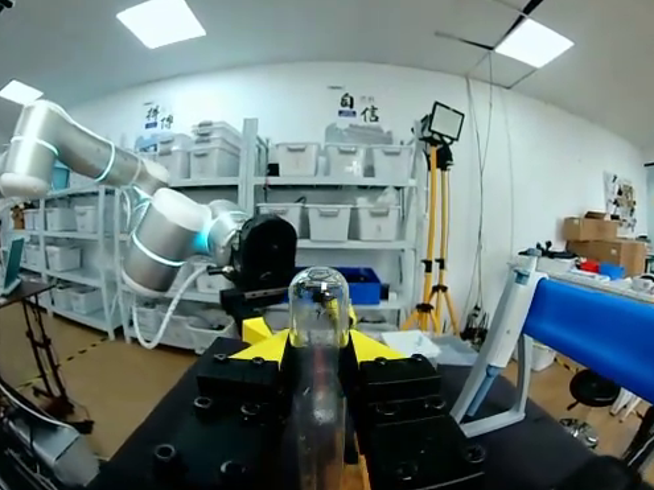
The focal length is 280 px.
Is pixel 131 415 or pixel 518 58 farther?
pixel 518 58

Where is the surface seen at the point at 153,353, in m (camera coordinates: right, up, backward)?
(-1.375, -0.888, -1.799)

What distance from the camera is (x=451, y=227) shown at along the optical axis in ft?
7.764

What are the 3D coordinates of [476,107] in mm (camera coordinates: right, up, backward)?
(1531, 1374, -2287)

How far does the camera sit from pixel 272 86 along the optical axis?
2266 mm

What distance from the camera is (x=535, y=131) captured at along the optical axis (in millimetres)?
2312

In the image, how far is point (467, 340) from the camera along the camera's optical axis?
7.533 feet

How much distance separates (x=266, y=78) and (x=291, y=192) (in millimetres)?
1177

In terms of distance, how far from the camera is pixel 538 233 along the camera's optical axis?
7.872 feet

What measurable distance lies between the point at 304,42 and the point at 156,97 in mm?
1665

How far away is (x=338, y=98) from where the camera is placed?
7.473 feet

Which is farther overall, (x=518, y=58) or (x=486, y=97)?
(x=486, y=97)

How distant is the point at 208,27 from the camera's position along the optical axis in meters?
1.587

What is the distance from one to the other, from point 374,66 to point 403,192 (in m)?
1.302

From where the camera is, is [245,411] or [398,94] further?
[398,94]

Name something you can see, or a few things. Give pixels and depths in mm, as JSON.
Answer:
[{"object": "tube", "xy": [319, 400], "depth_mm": 101}]

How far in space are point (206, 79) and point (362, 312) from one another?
2671mm

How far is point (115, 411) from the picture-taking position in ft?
3.356
